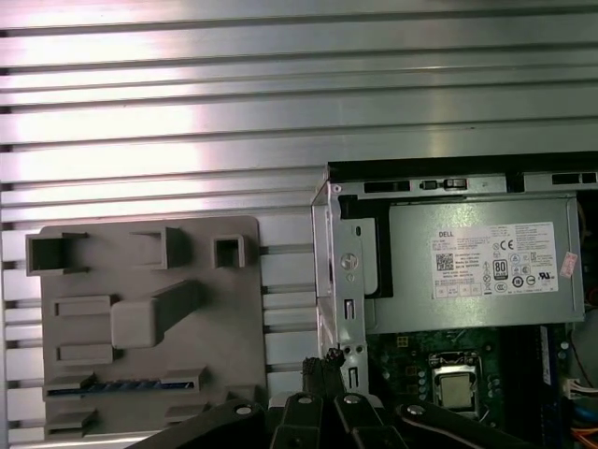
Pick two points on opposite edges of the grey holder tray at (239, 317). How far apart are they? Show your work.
True span ≈ 21.9 cm
Edge pixels: (42, 333), (262, 317)
Span in the image = √((262 − 42)² + (333 − 317)²) = 221 px
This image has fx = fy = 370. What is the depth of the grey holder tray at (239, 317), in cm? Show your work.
Distance = focal length × true span ÷ span in the image = 370 × 21.9 ÷ 221 = 36.7 cm
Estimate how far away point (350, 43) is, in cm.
38.6
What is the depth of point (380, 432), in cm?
9.1
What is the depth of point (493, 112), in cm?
38.8
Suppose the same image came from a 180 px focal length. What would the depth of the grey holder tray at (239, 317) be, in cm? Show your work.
Distance = focal length × true span ÷ span in the image = 180 × 21.9 ÷ 221 = 17.8 cm
